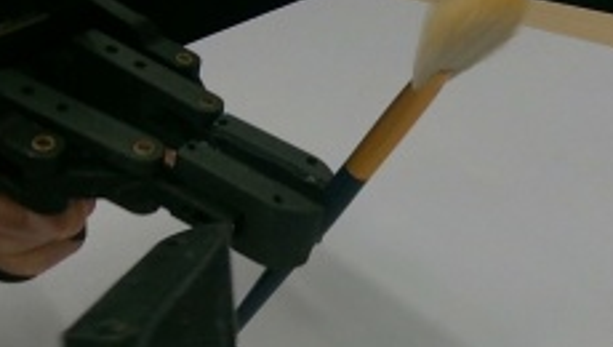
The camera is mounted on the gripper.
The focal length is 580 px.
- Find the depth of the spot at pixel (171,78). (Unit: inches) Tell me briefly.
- The depth of the spot at pixel (171,78) is 7.1 inches.
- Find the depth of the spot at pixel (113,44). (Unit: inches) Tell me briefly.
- The depth of the spot at pixel (113,44) is 7.3 inches.
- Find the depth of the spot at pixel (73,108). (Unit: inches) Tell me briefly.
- The depth of the spot at pixel (73,108) is 6.3 inches.
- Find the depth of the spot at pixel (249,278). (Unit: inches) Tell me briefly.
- The depth of the spot at pixel (249,278) is 11.4 inches.
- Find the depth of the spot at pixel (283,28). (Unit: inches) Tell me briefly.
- The depth of the spot at pixel (283,28) is 22.5 inches.
